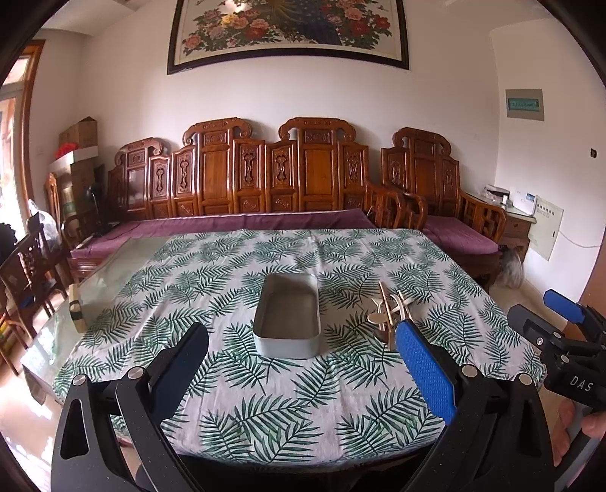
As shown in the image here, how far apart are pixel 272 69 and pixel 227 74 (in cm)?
32.8

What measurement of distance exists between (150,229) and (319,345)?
1418 mm

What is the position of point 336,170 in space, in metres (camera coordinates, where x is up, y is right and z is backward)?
(0.587, 0.223, -1.474)

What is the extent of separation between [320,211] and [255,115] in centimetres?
82.5

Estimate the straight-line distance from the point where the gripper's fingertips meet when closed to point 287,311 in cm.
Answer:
39.2

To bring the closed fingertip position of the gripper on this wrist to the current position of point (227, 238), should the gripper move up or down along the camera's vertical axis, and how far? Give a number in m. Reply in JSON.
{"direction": "up", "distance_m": 0.108}

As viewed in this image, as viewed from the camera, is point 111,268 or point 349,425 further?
point 111,268

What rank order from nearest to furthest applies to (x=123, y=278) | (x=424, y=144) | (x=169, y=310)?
(x=169, y=310), (x=123, y=278), (x=424, y=144)

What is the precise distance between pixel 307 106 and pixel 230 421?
1.688 m

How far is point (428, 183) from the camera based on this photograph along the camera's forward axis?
150.3 cm

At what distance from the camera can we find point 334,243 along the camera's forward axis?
824 mm

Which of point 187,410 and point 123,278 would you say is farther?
point 123,278

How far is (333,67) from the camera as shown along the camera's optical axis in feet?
4.027

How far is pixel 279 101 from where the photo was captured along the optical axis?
1339 millimetres

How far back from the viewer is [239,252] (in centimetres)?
76.5

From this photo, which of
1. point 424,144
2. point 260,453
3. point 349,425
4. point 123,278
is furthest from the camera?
point 424,144

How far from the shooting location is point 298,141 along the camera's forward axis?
1419 millimetres

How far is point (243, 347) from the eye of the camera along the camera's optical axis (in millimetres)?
416

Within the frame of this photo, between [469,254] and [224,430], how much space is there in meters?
1.343

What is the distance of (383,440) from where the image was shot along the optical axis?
24.5cm

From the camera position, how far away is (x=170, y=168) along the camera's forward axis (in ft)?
4.675

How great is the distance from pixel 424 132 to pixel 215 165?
1543 millimetres

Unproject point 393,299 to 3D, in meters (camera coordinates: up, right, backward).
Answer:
(-0.101, 0.218, -0.523)

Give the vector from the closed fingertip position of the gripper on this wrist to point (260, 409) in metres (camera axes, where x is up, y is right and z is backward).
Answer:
(-0.200, -0.066, -0.170)

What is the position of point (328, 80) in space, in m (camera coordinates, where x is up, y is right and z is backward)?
(1.236, 0.180, -1.277)

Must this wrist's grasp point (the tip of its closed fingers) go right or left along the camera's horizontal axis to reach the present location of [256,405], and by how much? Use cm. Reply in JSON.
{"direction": "left", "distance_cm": 7.3}

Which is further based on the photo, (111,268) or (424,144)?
(424,144)
